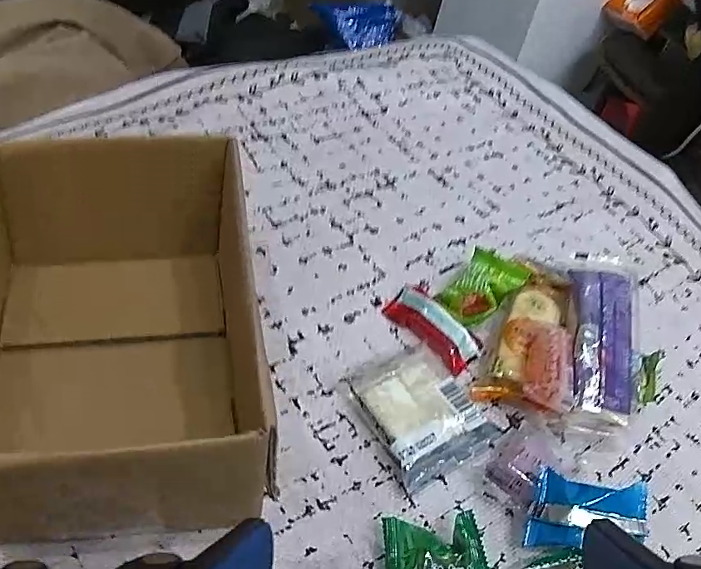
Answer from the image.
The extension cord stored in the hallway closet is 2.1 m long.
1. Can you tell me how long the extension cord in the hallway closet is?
2.1 m
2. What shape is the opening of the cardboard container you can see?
Its opening is roughly rectangular.
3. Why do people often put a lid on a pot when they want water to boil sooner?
A lid traps heat and steam, so the water heats up faster.
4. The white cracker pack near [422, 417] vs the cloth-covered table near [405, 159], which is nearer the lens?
white cracker pack
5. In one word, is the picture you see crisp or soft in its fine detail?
Soft
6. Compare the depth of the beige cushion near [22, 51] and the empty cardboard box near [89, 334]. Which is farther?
beige cushion
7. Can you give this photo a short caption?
Wrapped snacks beside an open box
